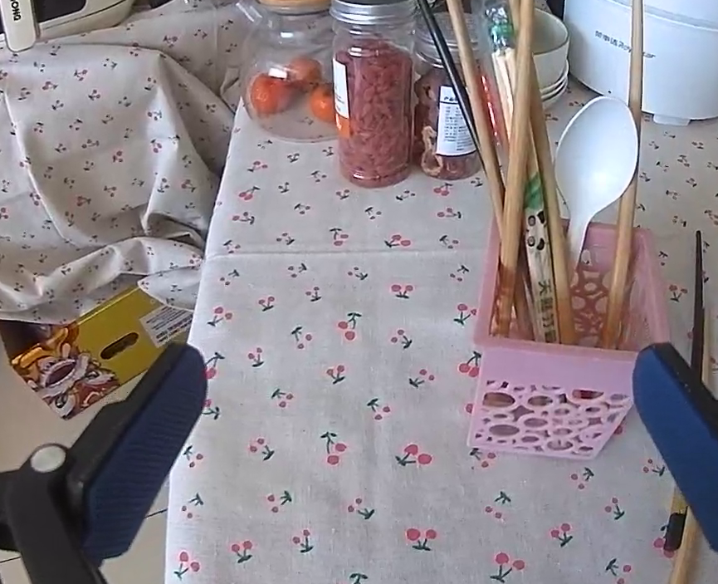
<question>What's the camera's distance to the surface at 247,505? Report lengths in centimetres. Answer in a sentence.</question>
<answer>The surface at 247,505 has a depth from the camera of 23.7 centimetres.</answer>
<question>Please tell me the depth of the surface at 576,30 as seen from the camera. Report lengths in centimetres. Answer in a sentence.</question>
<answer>In camera coordinates, the surface at 576,30 has a depth of 42.8 centimetres.</answer>
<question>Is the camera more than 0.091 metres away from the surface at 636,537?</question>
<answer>Yes.</answer>
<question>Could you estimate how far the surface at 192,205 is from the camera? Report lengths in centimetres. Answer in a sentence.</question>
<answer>In camera coordinates, the surface at 192,205 has a depth of 55.0 centimetres.</answer>
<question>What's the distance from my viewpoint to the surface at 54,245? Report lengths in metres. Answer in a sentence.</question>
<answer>In this image, the depth of the surface at 54,245 is roughly 0.500 metres.</answer>
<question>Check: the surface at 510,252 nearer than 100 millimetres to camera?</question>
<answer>No.</answer>
